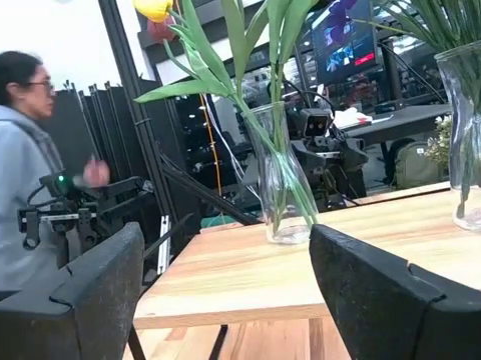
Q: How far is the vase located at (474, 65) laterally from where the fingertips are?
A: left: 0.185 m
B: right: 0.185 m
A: B
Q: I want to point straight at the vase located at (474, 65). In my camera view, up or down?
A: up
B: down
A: A
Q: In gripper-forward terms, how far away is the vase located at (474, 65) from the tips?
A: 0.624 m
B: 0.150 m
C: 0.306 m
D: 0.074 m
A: B
